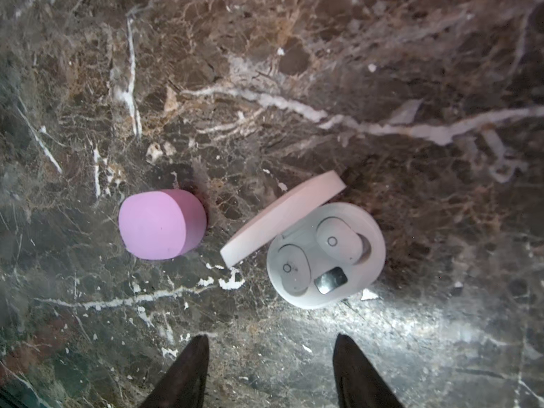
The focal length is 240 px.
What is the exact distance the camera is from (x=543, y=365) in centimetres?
9.9

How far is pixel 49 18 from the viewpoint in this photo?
0.650 ft

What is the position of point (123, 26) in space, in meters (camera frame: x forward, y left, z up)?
(0.168, 0.103, 0.114)

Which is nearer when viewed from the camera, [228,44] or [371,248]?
[371,248]

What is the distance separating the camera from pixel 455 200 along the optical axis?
0.104 metres

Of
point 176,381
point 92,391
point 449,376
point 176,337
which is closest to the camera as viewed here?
point 176,381

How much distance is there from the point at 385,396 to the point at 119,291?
0.227 metres

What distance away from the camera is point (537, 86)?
0.297 ft

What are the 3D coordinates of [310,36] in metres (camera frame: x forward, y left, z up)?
(0.120, -0.019, 0.076)

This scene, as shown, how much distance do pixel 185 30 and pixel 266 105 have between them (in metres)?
0.071

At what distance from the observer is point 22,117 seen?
23.6cm

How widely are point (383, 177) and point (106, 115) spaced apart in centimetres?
20.2

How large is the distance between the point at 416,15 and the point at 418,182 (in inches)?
2.54

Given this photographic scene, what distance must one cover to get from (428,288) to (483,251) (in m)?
0.027

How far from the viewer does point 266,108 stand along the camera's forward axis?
5.25 inches

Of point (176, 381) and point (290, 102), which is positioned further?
point (290, 102)

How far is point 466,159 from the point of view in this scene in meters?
0.101

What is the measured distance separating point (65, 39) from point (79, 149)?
0.263 feet

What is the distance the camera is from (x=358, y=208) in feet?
0.349

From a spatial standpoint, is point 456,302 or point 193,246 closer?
point 456,302

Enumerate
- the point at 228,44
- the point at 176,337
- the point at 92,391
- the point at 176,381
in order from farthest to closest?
the point at 92,391
the point at 176,337
the point at 228,44
the point at 176,381

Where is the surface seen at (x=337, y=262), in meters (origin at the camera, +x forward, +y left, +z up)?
(0.109, -0.030, -0.025)

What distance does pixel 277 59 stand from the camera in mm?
128
